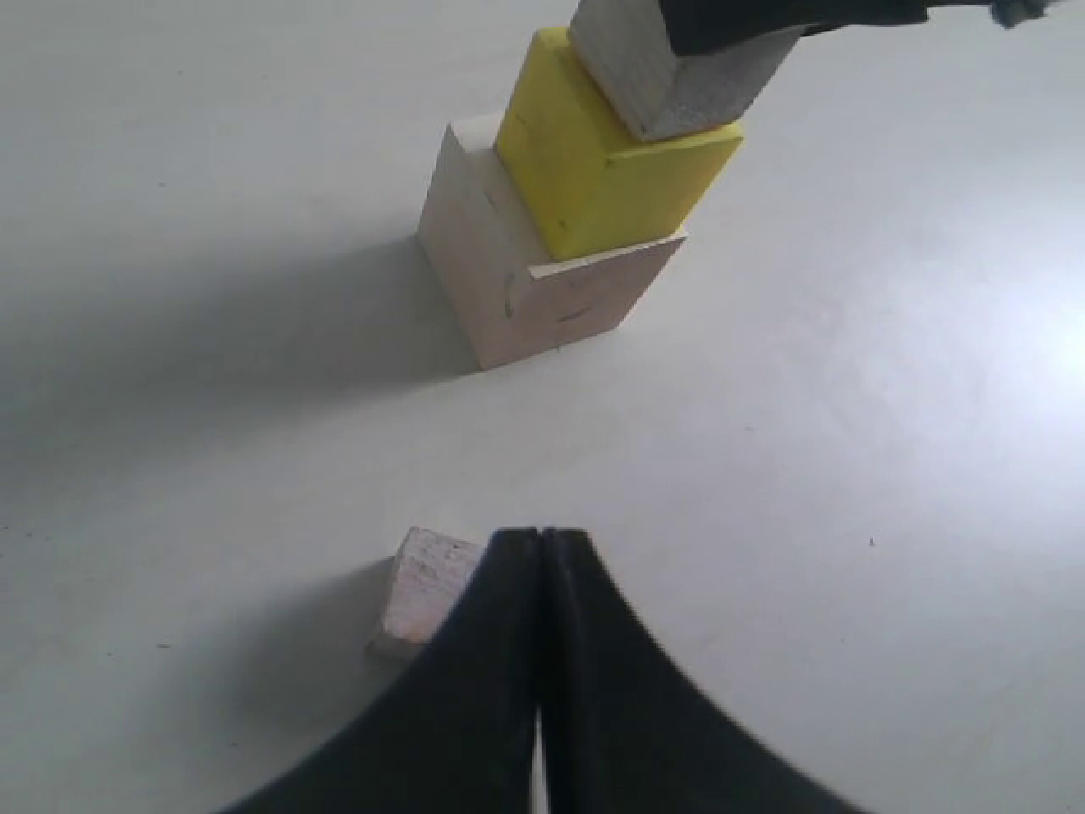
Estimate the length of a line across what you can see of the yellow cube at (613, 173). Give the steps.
Real size ~ 8.2 cm
Edge pixels: (505, 114), (686, 213)
Apparent size = sqrt((686 - 505)**2 + (213 - 114)**2) = 206 px
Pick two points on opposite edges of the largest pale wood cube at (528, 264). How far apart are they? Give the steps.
Real size ~ 10.8 cm
Edge pixels: (426, 200), (619, 321)
Apparent size = sqrt((619 - 426)**2 + (321 - 200)**2) = 228 px
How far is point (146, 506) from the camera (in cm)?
31.7
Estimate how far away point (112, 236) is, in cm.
36.3
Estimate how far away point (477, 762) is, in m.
0.06
